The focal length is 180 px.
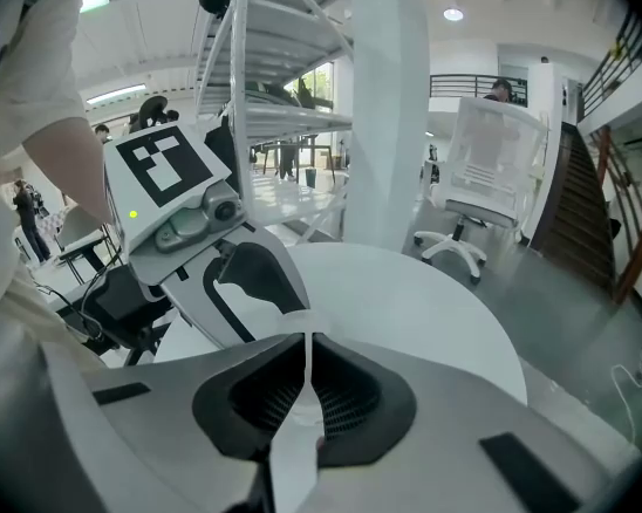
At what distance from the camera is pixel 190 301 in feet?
0.34

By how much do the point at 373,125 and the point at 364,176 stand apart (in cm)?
19.2

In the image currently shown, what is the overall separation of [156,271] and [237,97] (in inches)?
21.17

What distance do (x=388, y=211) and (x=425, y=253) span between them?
19.15 inches

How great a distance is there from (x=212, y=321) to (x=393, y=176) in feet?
2.18

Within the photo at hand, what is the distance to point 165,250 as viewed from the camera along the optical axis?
100mm

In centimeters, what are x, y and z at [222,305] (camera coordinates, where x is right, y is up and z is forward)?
(-7.3, -3.7, 11.8)

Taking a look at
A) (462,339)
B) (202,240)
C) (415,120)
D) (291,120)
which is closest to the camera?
(202,240)

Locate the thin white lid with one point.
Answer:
(308, 351)

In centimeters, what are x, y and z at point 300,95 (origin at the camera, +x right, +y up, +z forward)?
(-16.9, 151.1, 129.9)

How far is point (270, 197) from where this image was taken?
97.4 cm

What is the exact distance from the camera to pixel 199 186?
0.11 m

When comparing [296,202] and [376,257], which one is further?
[296,202]

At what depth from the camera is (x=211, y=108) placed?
121.4cm

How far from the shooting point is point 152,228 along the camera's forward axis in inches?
3.50

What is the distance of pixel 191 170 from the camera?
4.15 inches

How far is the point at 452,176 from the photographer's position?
70.6cm

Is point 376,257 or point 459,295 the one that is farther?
point 376,257
